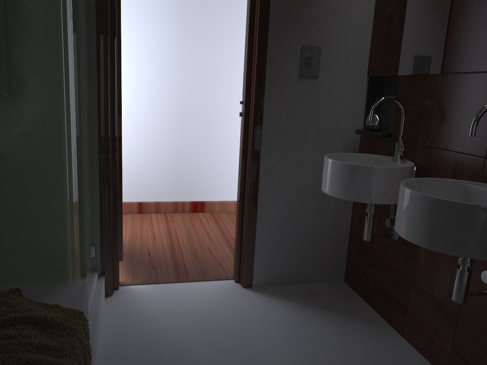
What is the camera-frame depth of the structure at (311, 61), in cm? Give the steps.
Opposite edges: (311, 46), (309, 77)
True size across the view ≈ 16.8 cm
Size in the image = √((311 - 309)² + (77 - 46)²) = 31 px
Focal length ≈ 420 px
Distance = focal length · true size / size in the image = 420 · 16.8 / 31 = 227.6 cm
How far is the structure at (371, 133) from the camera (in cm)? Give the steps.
Opposite edges: (355, 131), (391, 135)
True size across the view ≈ 20.1 cm
Size in the image = √((391 - 355)² + (135 - 131)²) = 36 px
Distance = focal length · true size / size in the image = 420 · 20.1 / 36 = 234.5 cm
